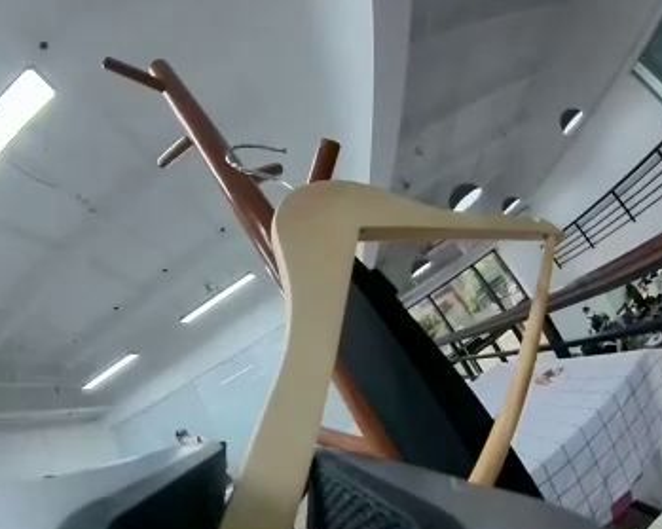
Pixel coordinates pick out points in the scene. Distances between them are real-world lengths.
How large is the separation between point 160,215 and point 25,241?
1.48 metres

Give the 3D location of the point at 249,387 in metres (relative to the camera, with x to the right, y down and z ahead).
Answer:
(-1.243, 1.944, 4.113)

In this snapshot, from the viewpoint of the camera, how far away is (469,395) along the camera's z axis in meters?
0.18

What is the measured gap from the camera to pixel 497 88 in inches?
142.64

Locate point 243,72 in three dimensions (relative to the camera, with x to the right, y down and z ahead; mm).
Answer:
(-646, -1614, 2131)

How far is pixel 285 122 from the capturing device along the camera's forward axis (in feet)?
9.15

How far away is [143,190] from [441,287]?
570.1 centimetres

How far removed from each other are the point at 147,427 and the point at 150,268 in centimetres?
298.5

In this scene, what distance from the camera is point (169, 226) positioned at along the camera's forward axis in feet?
10.19

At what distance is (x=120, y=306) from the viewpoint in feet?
11.74

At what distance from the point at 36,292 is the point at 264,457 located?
13.492 feet

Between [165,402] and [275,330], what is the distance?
2376 mm

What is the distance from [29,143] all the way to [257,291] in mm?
3773

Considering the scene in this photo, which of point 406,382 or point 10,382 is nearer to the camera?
point 406,382

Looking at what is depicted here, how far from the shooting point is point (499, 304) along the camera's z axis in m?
5.94

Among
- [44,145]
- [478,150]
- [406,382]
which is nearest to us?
[406,382]

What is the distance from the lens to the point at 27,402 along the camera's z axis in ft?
7.58

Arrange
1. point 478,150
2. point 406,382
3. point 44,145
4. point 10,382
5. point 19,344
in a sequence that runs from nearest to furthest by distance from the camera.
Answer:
point 406,382 < point 44,145 < point 10,382 < point 19,344 < point 478,150

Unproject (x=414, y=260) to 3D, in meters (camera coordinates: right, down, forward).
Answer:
(1.657, -0.091, 5.798)

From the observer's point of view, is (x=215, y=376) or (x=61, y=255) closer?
(x=61, y=255)

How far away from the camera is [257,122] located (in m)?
2.66

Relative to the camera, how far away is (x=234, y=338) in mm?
4623

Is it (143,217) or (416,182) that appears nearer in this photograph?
(143,217)
